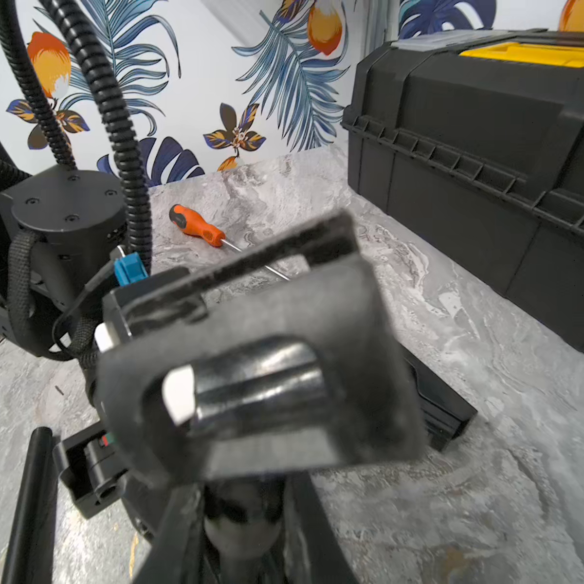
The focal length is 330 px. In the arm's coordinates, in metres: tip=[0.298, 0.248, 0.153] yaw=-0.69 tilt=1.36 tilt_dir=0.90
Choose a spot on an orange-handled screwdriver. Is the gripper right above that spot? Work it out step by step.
Orange-handled screwdriver: at (199, 229)
Going straight down, the gripper lands: below the picture
Error right in the picture ≈ -0.084 m
Error up in the picture ≈ 0.372 m
Picture right, in the arm's axes = (cos(yaw), sin(yaw)) = (cos(-0.69), sin(-0.69)) = (0.771, -0.637)
Picture up, in the arm's axes = (-sin(yaw), cos(yaw)) = (0.637, 0.771)
Move = error right * picture right + error up * picture up = -0.084 * (0.771, -0.637) + 0.372 * (0.637, 0.771) = (0.172, 0.340) m
Target = tip + move = (0.298, 0.248) + (0.172, 0.340) = (0.470, 0.588) m
Length of the move = sqrt(0.172^2 + 0.340^2) = 0.381 m
Lined up (within 0.02 m)? 0.381 >= 0.02, so no
